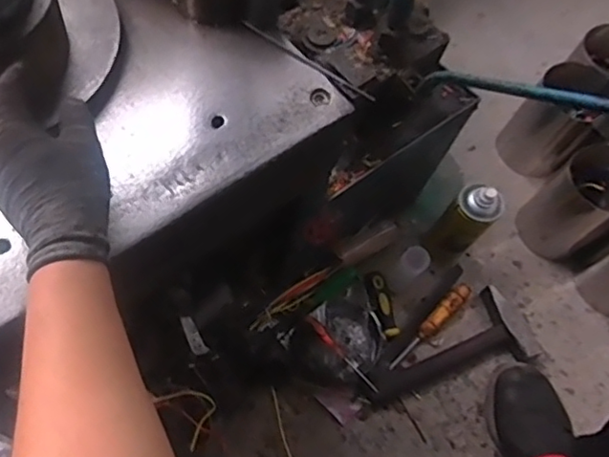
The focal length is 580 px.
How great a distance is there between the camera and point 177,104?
544 millimetres

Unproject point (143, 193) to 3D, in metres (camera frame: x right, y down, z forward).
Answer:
(-0.142, -0.031, 0.494)

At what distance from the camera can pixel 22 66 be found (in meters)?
0.435

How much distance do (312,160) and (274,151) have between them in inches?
6.92

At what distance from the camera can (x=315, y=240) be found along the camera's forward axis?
0.749 metres

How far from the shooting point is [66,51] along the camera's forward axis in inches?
20.13

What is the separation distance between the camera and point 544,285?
1.017 m

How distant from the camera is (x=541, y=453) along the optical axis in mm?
813

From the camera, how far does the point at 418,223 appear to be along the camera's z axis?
1.053 meters

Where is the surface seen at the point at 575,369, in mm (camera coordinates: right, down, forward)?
(403, 218, 958)

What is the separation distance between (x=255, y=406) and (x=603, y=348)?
549 mm

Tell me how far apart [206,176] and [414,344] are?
0.541 meters

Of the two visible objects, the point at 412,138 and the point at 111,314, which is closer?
the point at 111,314

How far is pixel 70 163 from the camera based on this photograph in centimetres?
38.9

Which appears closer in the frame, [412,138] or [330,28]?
[330,28]

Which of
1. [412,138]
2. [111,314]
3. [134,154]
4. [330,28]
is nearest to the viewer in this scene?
[111,314]

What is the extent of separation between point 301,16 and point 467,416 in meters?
0.615

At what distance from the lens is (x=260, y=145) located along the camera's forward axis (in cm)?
53.6

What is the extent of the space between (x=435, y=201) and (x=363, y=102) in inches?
13.24

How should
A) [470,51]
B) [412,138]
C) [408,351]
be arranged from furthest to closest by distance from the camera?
[470,51]
[408,351]
[412,138]

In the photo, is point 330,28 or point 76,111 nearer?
point 76,111

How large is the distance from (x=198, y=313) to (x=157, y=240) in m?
0.140

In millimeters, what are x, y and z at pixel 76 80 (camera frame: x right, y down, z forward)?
(-213, -138, 517)
